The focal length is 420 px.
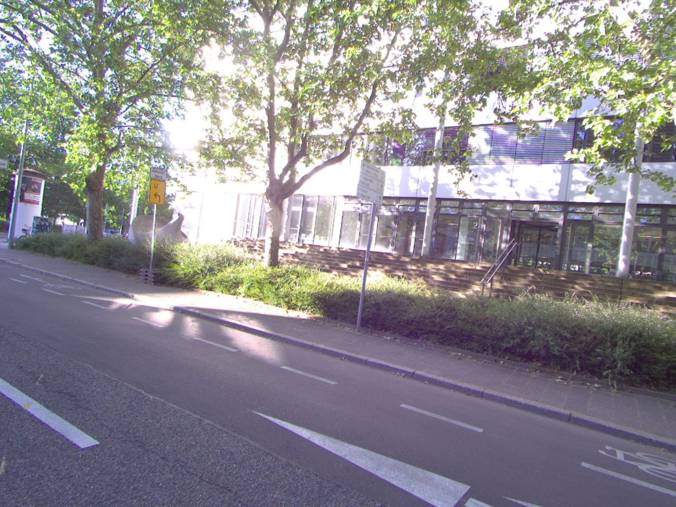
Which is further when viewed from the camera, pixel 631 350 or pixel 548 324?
pixel 548 324

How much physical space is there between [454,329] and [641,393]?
3.22 meters

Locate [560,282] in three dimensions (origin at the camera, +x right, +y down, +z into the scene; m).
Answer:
(7.88, 1.00, 14.33)

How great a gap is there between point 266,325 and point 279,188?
442cm

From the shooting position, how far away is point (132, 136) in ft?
69.9

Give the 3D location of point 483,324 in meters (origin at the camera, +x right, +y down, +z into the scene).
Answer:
(2.92, 1.37, 8.20)

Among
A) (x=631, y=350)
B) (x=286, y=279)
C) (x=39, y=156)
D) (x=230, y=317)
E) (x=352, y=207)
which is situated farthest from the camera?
(x=39, y=156)

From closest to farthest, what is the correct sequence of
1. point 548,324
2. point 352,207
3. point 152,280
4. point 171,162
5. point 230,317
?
point 548,324
point 230,317
point 152,280
point 171,162
point 352,207

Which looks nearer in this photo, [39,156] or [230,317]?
[230,317]

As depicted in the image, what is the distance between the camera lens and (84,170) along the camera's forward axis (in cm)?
1785

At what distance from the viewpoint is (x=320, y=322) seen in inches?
390

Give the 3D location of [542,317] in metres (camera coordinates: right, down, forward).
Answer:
(3.67, 1.11, 7.26)

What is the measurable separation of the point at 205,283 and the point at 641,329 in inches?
422

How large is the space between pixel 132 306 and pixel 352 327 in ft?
16.6

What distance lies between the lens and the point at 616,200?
57.5 feet

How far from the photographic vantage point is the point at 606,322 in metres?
6.97

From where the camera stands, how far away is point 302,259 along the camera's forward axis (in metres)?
19.8

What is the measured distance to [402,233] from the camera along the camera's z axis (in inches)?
1286

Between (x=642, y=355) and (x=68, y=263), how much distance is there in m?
18.8

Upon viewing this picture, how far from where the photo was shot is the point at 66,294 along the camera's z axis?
10.2 meters

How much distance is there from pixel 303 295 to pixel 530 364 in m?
5.38

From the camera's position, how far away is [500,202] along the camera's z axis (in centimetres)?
2055

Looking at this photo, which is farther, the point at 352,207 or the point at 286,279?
the point at 352,207
